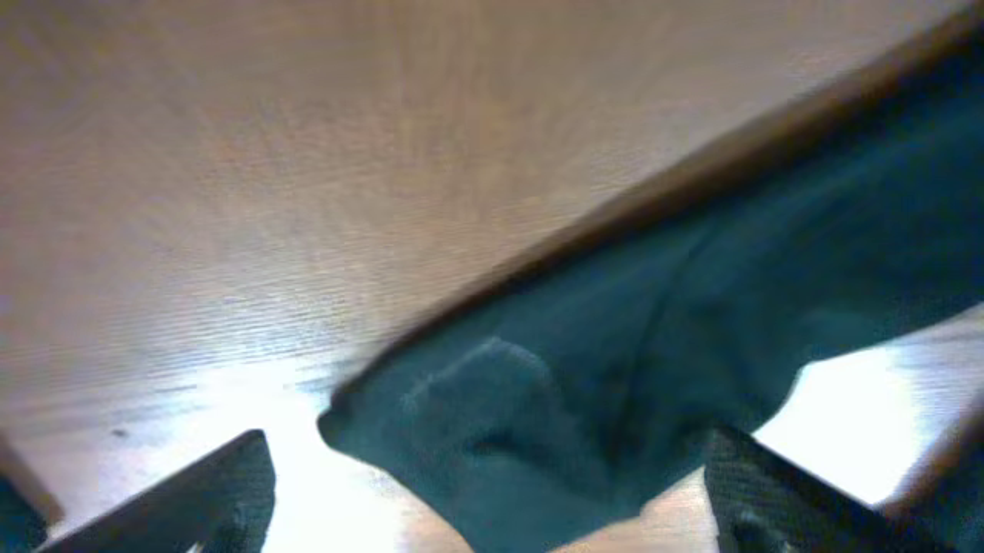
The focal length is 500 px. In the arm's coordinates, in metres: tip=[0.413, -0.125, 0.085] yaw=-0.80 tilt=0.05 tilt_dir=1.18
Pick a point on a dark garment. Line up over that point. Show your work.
Dark garment: at (534, 415)
Where the gripper would land: (496, 265)
Gap right in the image ~ 0.017 m
Gap up in the image ~ -0.068 m
Image right, in the arm's axes = (cos(yaw), sin(yaw)) = (cos(-0.80), sin(-0.80)) = (0.697, -0.717)
Image up, in the arm's axes = (-sin(yaw), cos(yaw)) = (0.717, 0.697)
Move = gap right * image right + gap up * image up = 0.017 * (0.697, -0.717) + (-0.068) * (0.717, 0.697) = (-0.037, -0.060) m
Target = tip + move = (0.413, -0.125) + (-0.037, -0.060) = (0.376, -0.185) m
Distance to move = sqrt((-0.037)**2 + (-0.060)**2) = 0.070 m
Lined up already (within 0.02 m)? 0.070 >= 0.02, so no
